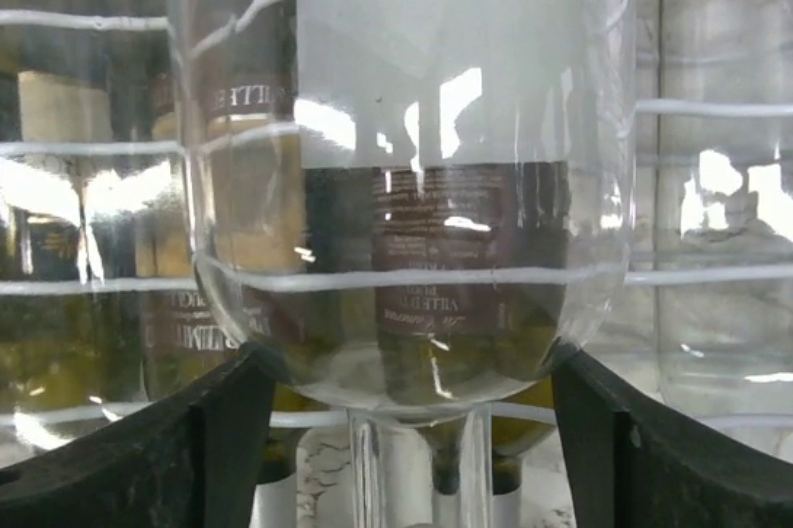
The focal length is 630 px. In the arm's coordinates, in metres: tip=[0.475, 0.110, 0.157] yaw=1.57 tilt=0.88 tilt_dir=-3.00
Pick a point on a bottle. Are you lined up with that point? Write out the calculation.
Bottle: pixel (745, 42)
Going straight down, the gripper lands at: (416, 359)
Gap right in the image: about 0.111 m
Gap up in the image: about 0.113 m
Image right, in the arm's axes = (cos(yaw), sin(yaw)) = (cos(1.57), sin(1.57)) = (0.001, 1.000)
Image up, in the arm's axes = (-sin(yaw), cos(yaw)) = (-1.000, 0.001)
Move = gap right * image right + gap up * image up = 0.111 * (0.001, 1.000) + 0.113 * (-1.000, 0.001) = (-0.113, 0.111) m
Target = tip + move = (0.475, 0.110) + (-0.113, 0.111) = (0.362, 0.221) m
Length of the move = sqrt((-0.113)^2 + 0.111^2) = 0.158 m
Lined up (within 0.02 m)? 0.158 >= 0.02, so no
